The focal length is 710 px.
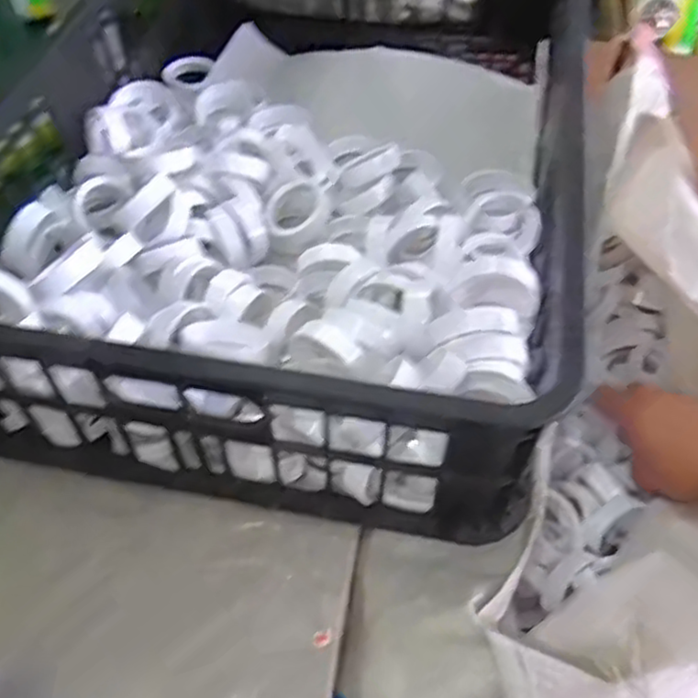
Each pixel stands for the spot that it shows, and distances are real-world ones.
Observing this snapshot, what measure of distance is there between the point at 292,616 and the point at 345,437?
11.0 cm

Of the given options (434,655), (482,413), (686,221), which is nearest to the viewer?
(482,413)

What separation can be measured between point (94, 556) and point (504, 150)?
474mm

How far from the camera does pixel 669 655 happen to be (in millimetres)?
386

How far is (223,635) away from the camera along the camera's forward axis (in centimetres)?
38.8

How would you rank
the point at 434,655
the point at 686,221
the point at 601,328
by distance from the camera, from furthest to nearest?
1. the point at 601,328
2. the point at 686,221
3. the point at 434,655

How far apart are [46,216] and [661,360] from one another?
1.698 ft

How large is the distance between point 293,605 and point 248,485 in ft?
0.267

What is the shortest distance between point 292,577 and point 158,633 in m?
0.084

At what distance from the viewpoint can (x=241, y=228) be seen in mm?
536

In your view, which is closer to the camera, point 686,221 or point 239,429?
point 239,429

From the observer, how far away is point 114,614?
0.397 m

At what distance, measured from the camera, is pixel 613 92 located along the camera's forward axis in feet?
1.977

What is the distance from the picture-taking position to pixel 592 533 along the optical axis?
48.1cm

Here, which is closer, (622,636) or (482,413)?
(482,413)

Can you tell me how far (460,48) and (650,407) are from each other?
48.2 cm

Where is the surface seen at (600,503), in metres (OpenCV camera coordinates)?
(0.173, 0.110, 0.496)

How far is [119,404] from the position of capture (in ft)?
1.288

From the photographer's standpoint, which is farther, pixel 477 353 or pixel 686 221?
pixel 686 221

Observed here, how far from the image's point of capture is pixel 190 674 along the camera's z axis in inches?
14.59

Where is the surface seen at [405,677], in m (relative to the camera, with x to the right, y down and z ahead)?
(0.032, 0.187, 0.384)

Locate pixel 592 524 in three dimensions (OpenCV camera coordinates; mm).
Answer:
(165, 122, 484)

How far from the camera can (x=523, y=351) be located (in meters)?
0.418
